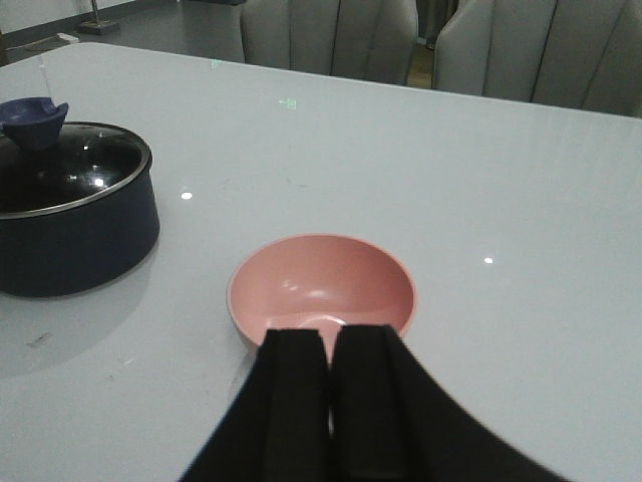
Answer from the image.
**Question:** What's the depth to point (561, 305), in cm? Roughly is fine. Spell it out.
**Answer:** forty-two centimetres

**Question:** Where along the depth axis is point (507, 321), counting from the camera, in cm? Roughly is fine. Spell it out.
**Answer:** forty-one centimetres

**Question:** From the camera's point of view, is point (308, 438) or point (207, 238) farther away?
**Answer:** point (207, 238)

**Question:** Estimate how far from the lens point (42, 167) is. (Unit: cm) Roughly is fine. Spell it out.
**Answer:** forty-two centimetres

